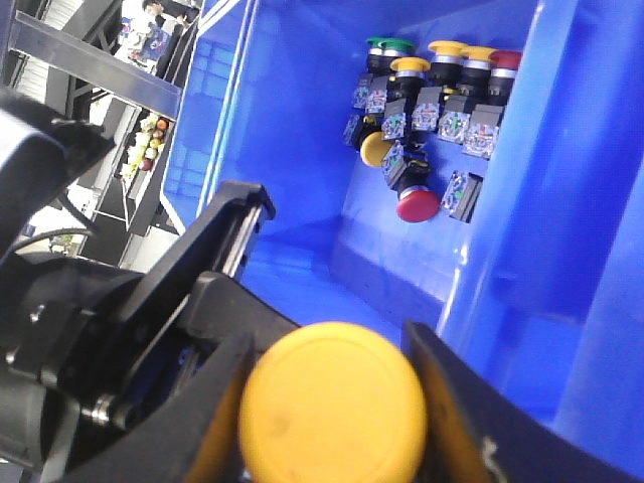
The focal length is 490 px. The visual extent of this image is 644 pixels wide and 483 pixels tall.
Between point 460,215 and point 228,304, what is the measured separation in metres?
0.252

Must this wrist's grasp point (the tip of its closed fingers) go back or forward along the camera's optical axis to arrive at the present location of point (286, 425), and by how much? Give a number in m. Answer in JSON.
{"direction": "back", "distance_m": 0.028}

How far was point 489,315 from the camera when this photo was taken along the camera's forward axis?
0.171 metres

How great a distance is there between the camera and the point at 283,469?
8.4 centimetres

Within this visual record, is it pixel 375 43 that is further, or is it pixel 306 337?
pixel 375 43

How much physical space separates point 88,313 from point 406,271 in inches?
13.57

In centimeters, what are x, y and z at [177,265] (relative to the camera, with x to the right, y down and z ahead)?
(-5.0, 1.2, 17.5)

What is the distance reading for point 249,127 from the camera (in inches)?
21.61

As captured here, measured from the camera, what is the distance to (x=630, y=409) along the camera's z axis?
0.119 m

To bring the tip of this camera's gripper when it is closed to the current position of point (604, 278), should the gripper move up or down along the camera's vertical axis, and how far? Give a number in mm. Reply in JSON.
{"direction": "up", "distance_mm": 19}

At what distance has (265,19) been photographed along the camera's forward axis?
53.1cm

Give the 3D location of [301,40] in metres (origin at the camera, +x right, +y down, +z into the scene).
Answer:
(-0.019, -0.209, 0.551)

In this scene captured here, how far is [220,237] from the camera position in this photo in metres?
0.199

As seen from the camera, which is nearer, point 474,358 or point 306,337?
point 306,337

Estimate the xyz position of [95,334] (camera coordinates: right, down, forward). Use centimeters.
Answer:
(-6.8, 3.2, 15.1)

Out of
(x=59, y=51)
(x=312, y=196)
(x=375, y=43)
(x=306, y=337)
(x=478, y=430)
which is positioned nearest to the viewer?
(x=478, y=430)

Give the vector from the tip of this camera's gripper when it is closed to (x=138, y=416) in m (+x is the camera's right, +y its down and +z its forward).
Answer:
(-0.059, 0.025, 0.038)

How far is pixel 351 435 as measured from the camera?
0.087 meters

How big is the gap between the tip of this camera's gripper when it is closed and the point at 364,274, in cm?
40.5

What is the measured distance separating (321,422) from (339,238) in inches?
19.76

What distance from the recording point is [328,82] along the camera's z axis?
57.4 cm

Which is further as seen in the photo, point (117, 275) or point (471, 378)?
point (117, 275)

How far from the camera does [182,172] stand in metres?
0.962

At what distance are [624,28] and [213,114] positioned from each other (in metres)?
0.868

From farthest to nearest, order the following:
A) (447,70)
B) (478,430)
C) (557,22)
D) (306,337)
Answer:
(447,70) > (557,22) > (306,337) > (478,430)

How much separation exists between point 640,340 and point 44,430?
0.167m
